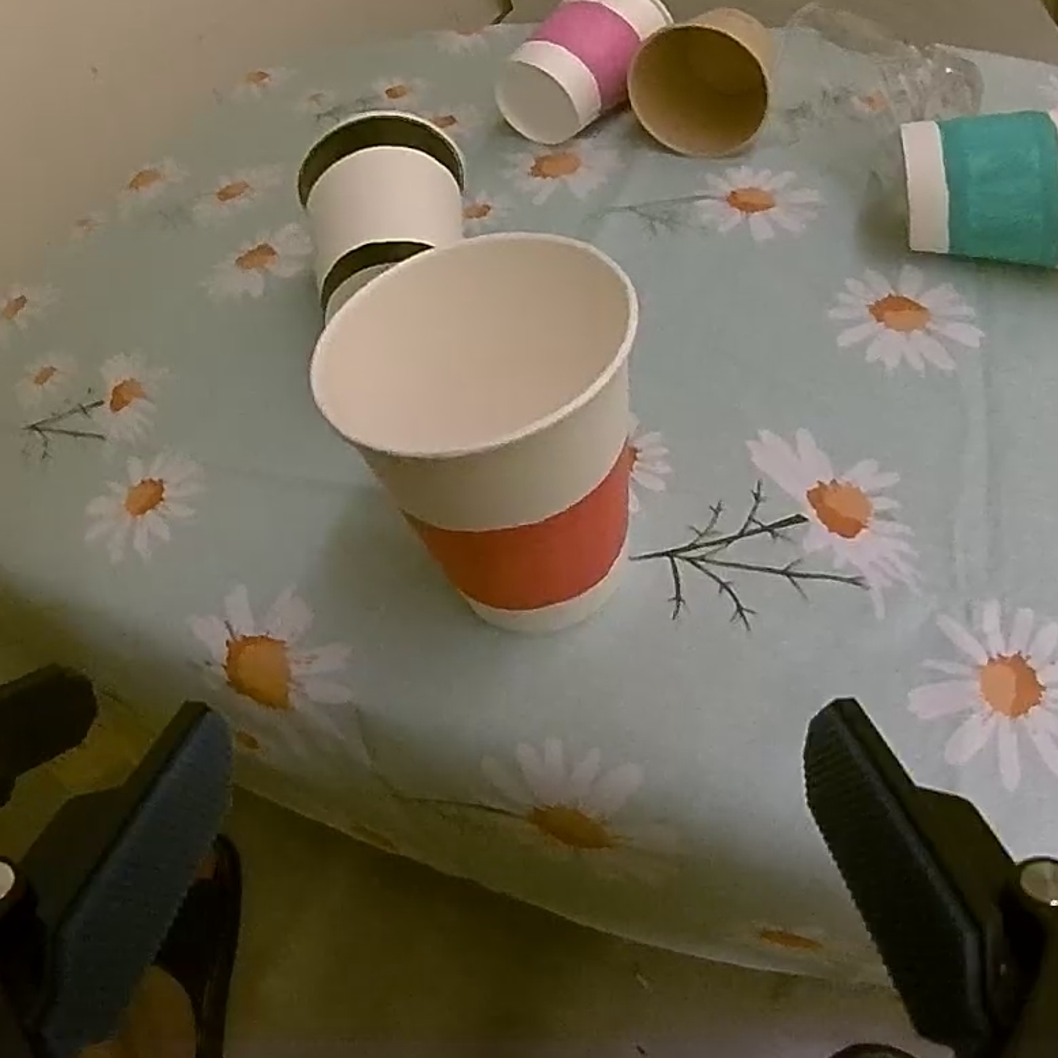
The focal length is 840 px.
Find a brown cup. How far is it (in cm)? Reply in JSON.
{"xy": [699, 80], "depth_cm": 37.4}
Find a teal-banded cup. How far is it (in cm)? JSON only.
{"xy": [1039, 185], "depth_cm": 24.9}
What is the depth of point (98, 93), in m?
0.785
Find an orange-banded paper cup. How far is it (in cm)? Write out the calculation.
Pixel: (472, 376)
Edges: (329, 423), (627, 437)
Apparent size = sqrt((627 - 329)^2 + (437 - 423)^2) = 298 px
Physical size: about 6.5 cm
Depth = focal length * physical size / apparent size = 840 * 6.5 / 298 = 18.3 cm
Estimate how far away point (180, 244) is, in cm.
43.7
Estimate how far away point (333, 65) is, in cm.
58.2
